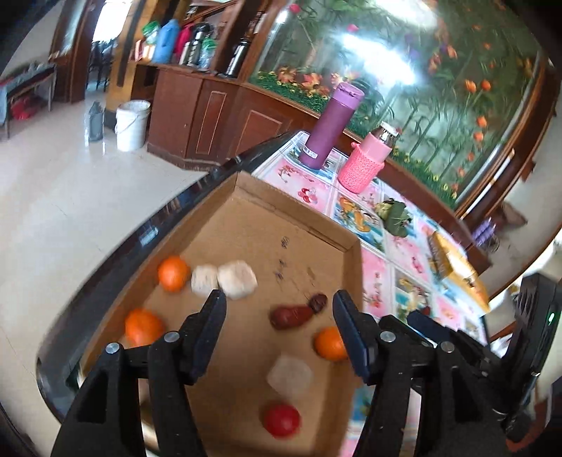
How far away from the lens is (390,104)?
1046mm

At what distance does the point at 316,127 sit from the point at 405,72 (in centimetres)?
110.8

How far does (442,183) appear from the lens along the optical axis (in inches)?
47.40

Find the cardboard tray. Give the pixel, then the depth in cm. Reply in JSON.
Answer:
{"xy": [298, 211], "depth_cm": 30.8}

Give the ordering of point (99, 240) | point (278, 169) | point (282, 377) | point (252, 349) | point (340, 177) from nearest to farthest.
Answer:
point (282, 377) → point (252, 349) → point (278, 169) → point (340, 177) → point (99, 240)

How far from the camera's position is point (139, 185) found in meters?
1.203

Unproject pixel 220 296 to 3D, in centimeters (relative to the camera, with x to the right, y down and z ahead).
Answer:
(-3.2, 3.3, 11.2)

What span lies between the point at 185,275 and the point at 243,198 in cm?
16.7

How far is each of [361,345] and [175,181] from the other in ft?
5.100

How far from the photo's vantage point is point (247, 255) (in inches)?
9.78

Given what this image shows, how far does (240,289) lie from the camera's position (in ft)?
0.625

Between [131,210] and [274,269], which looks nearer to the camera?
[274,269]

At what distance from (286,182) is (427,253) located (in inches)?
16.75

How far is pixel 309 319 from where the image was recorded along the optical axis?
8.18 inches

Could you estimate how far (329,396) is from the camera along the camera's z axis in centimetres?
16.5

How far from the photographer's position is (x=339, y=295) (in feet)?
0.333

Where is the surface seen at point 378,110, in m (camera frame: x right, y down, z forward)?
(0.622, -0.800, 1.100)

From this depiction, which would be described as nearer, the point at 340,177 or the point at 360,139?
the point at 340,177
